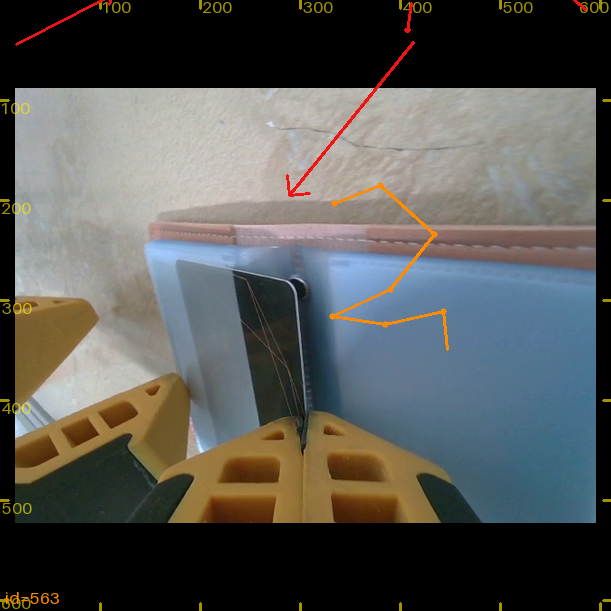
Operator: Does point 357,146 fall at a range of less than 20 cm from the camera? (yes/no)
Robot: Yes
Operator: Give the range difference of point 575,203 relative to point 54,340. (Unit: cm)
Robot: -13.1
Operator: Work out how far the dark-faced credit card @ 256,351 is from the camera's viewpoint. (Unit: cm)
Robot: 10.8
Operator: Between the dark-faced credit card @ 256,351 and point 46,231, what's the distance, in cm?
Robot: 21.4
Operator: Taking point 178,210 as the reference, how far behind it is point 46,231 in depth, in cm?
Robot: 10.3
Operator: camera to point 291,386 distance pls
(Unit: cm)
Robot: 10.3
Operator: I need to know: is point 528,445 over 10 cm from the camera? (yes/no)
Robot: No
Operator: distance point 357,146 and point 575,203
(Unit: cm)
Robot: 4.5
